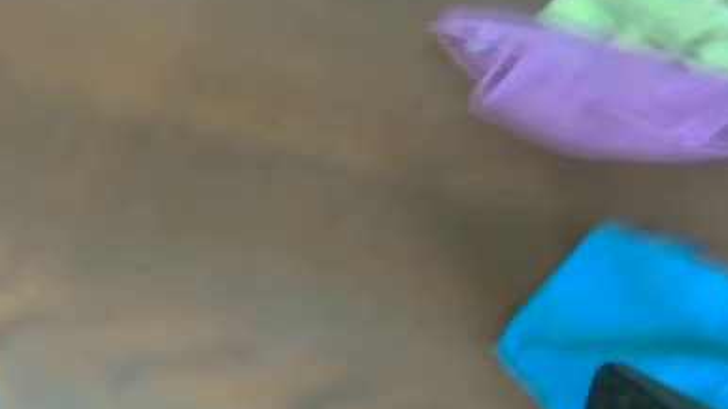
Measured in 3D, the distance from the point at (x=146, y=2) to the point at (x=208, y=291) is 31.0 cm.
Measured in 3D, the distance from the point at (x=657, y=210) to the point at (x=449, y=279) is 20.6 cm.
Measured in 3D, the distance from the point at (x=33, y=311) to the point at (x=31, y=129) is 16.8 cm.
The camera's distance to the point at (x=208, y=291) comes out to 47.1 cm.
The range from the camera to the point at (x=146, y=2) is 58.7 cm.
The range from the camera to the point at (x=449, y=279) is 51.1 cm.
